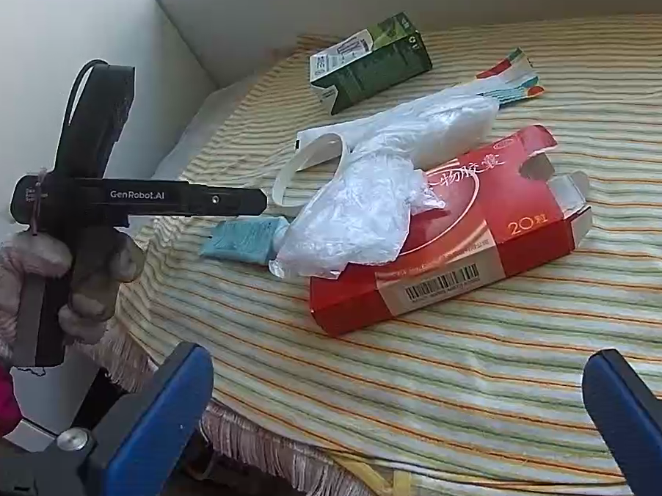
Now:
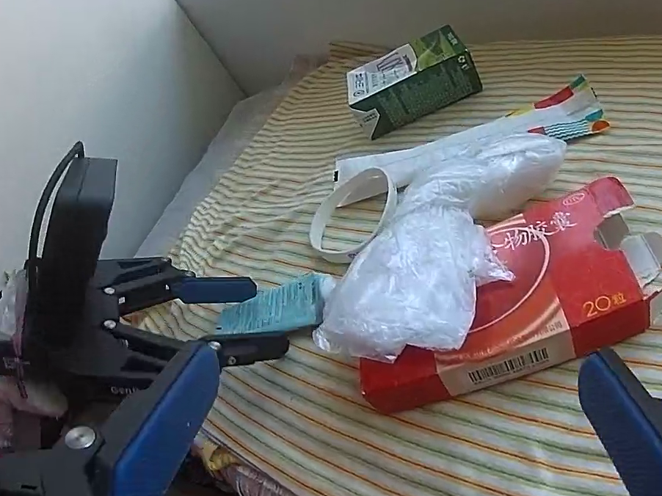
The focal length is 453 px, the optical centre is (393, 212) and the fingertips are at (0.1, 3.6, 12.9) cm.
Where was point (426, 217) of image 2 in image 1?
[372, 162]
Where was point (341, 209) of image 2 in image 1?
[301, 173]
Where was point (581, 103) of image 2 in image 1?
[518, 72]
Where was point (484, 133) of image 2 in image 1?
[429, 99]
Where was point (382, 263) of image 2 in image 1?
[331, 198]
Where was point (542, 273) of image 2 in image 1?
[472, 202]
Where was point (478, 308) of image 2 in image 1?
[413, 231]
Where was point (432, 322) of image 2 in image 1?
[371, 239]
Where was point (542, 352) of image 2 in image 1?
[472, 269]
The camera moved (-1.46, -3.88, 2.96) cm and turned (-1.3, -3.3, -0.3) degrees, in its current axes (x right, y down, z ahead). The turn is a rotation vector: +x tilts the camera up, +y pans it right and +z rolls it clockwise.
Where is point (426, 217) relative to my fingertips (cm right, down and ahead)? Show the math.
Same point in image 1: (372, 162)
Lens distortion: small
With the camera's turn undone = (372, 162) rotated by (1.3, 3.3, 0.3) degrees = (398, 152)
Shift in y = 152 - 217 = -65 px
Pixels from centre = 152 - 212 = -60 px
Depth = (focal length * move down - pixels from centre * move ahead) / shift = (453 * (-3.88) - (-60) * 2.96) / (-65) = (-1757.64 - (-177.6)) / (-65) = -1580.04 / (-65) = 24.3 cm
Right of the camera = (x - centre x) * depth / focal length = (426 - 393) * 24.3 / 453 = 1.8 cm
Down from the camera = (y - centre y) * depth / focal length = (217 - 212) * 24.3 / 453 = 0.3 cm
From the fingertips = (right, down, depth) - fingertips = (1.8, 0.3, 24.3) - (0.1, 3.6, 12.9) = (1.7, -3.3, 11.4) cm
Is that point where the fingertips would close? no
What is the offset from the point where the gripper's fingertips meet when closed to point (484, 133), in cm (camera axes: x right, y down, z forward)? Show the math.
Same point in image 1: (429, 99)
Lens distortion: small
With the camera's turn undone = (429, 99) rotated by (1.3, 3.3, 0.3) degrees = (456, 88)
Shift in y = 88 - 133 = -45 px
Pixels from centre = 88 - 212 = -124 px
Depth = (focal length * move down - pixels from centre * move ahead) / shift = (453 * (-3.88) - (-124) * 2.96) / (-45) = (-1757.64 - (-367.04)) / (-45) = -1390.6 / (-45) = 30.9 cm
Right of the camera ≈ 6.4 cm
Down from the camera ≈ -5.5 cm
From the fingertips = (right, down, depth) - fingertips = (6.4, -5.5, 30.9) - (0.1, 3.6, 12.9) = (6.3, -9.1, 18.0) cm
Is that point where the fingertips would close? no
